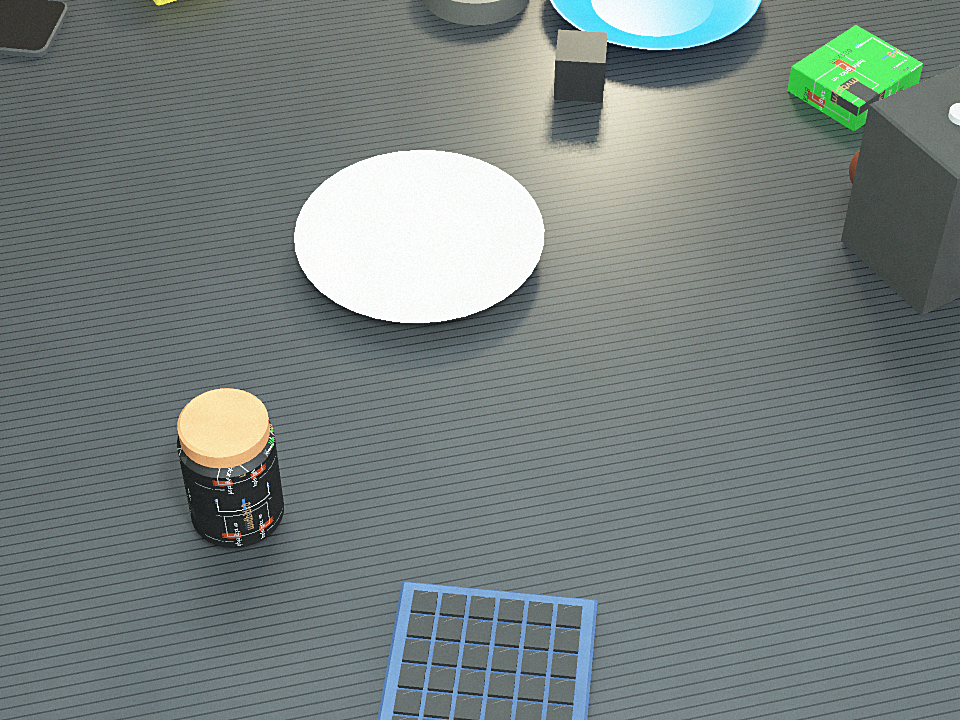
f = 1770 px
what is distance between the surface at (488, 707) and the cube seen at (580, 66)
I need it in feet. 2.0
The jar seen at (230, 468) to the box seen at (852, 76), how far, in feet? 2.2
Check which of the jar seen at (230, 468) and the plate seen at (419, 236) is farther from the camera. plate
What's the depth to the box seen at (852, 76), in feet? 4.9
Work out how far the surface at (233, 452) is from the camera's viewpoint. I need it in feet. 3.7
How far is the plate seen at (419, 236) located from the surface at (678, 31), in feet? 1.1
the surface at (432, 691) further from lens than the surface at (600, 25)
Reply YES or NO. NO
